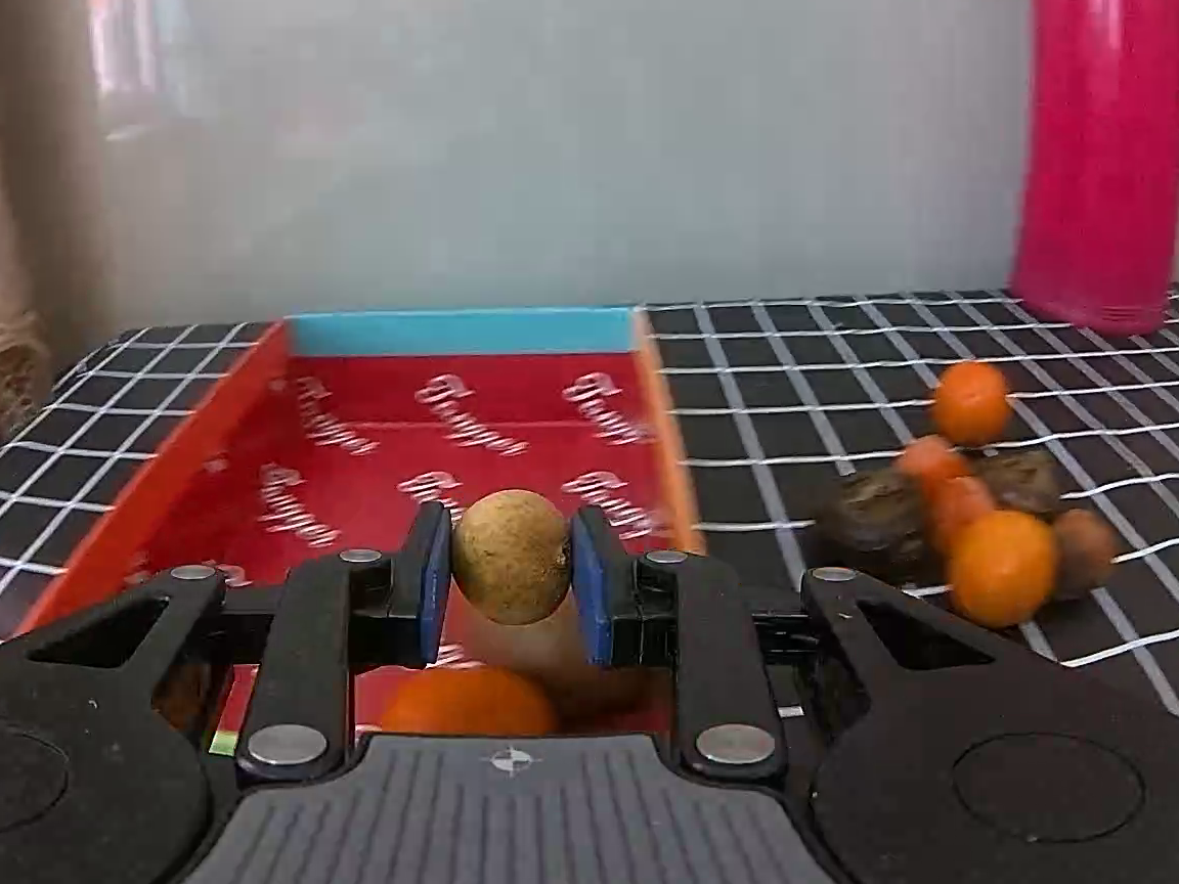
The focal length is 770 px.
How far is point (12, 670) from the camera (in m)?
0.062
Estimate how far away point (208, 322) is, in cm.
58.7
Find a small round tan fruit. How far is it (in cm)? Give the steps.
Pixel: (510, 545)
Endpoints: (510, 490), (510, 624)
Size in pixels = 624 − 490 = 134 px
Physical size ≈ 2.4 cm
Depth = focal length × physical size / size in pixels = 770 × 2.4 / 134 = 13.8 cm
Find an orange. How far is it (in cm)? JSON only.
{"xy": [1004, 560], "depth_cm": 20.5}
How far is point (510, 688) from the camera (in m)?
0.176
